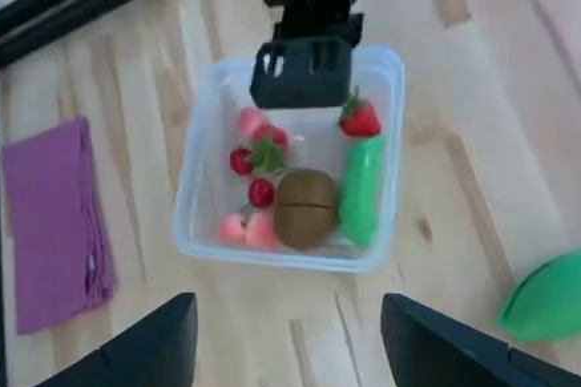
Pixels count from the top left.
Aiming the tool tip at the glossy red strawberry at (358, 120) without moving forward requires 70 millimetres right and 20 millimetres up.
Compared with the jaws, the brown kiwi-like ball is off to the right.
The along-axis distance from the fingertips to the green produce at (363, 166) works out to 243 millimetres.
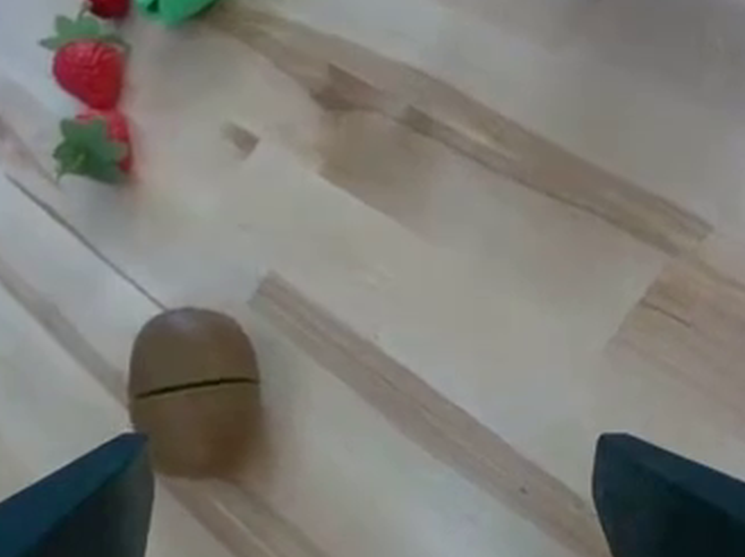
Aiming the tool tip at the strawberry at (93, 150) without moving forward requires 115 millimetres left and 18 millimetres up.
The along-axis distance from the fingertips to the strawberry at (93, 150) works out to 243 millimetres.
